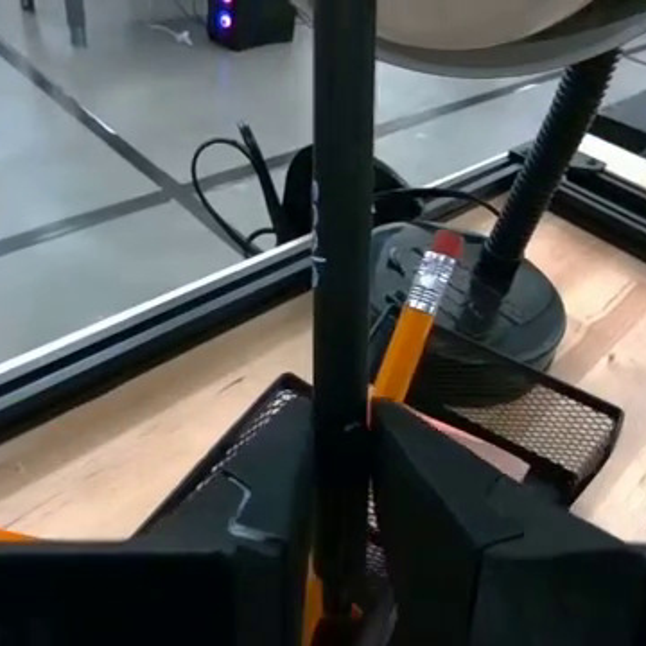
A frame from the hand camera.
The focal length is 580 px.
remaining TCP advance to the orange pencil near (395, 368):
6.2cm
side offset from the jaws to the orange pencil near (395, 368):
right by 1.9cm
